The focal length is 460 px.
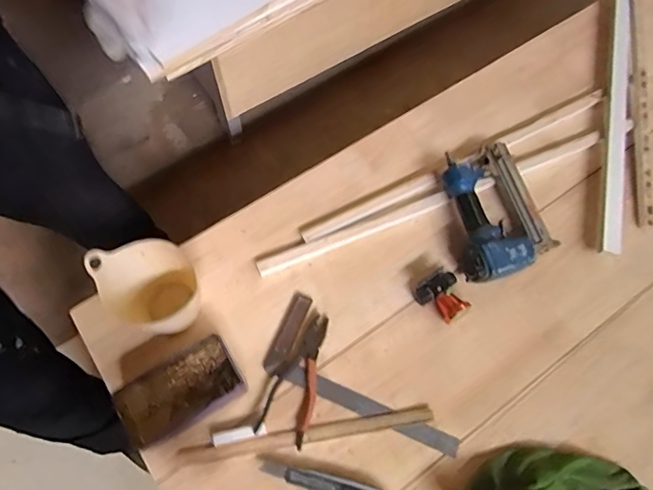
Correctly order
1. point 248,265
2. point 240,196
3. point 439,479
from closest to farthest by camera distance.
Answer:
point 439,479, point 248,265, point 240,196

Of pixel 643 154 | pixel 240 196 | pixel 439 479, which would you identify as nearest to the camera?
pixel 439 479

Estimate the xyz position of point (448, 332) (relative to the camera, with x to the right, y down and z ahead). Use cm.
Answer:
(20.3, 14.4, 77.3)

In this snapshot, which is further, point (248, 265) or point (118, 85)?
point (118, 85)

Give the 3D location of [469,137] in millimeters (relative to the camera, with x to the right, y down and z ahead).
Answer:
(291, -219, 949)

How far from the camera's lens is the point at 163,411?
683mm

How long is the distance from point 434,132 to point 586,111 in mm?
330

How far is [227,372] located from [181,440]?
0.112 meters

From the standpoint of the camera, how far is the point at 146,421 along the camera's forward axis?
2.221ft

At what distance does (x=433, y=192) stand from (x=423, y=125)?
0.527ft

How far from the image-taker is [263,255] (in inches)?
30.80

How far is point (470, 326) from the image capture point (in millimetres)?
777

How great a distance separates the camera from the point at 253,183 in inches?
58.72

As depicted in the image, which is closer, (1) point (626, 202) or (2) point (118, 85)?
(1) point (626, 202)

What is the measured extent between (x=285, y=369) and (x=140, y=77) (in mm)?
1298

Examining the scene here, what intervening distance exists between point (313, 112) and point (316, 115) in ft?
0.053

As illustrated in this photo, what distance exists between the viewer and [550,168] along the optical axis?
89.3 cm

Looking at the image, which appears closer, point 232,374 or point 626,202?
point 232,374

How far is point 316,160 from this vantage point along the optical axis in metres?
1.470

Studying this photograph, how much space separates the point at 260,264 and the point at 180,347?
0.180 m

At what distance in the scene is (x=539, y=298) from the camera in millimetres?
773

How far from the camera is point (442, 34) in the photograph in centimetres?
145.0

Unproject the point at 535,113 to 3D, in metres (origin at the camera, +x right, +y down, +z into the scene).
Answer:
(0.431, -0.271, 0.964)
